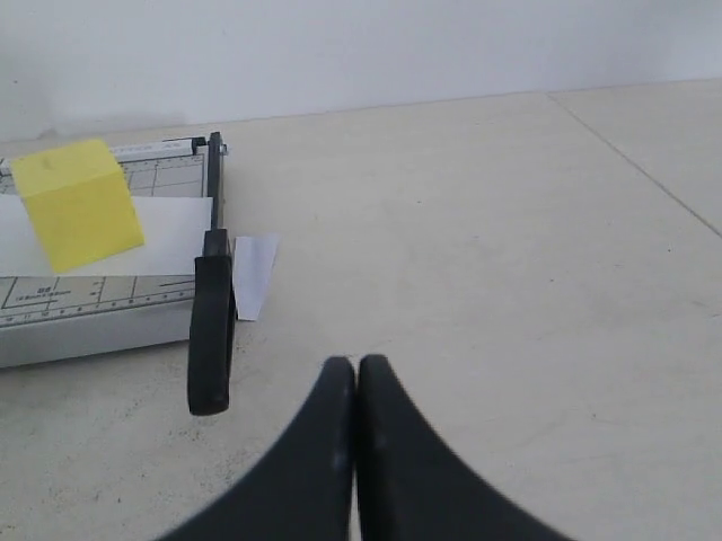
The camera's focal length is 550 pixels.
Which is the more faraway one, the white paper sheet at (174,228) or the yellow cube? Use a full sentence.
Of the white paper sheet at (174,228) and the yellow cube, the one farther from the camera is the white paper sheet.

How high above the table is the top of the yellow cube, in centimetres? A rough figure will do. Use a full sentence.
Measured up from the table, the highest point of the yellow cube is at 10 cm.

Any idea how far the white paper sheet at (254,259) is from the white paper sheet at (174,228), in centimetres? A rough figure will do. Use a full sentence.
The 3D distance between the white paper sheet at (254,259) and the white paper sheet at (174,228) comes to 6 cm.

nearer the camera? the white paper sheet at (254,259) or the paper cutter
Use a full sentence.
The nearer to the camera, of the white paper sheet at (254,259) and the paper cutter, is the paper cutter.

